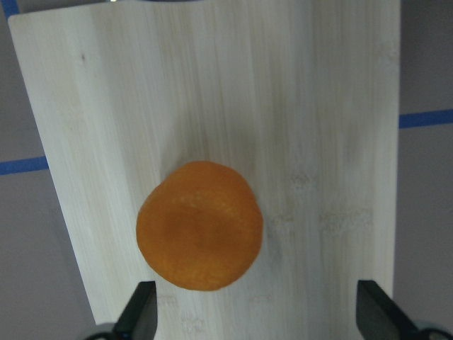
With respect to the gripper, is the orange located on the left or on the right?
Left.
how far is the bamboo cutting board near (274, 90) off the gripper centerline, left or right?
Right: 1.6 centimetres.
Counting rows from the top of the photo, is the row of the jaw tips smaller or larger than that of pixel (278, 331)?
Smaller.
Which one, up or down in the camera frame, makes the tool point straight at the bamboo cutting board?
Up.
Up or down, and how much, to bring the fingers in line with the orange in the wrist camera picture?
Up: 3.1 centimetres.
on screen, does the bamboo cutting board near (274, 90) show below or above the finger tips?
Above.
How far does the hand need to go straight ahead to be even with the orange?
Around 1.1 centimetres.
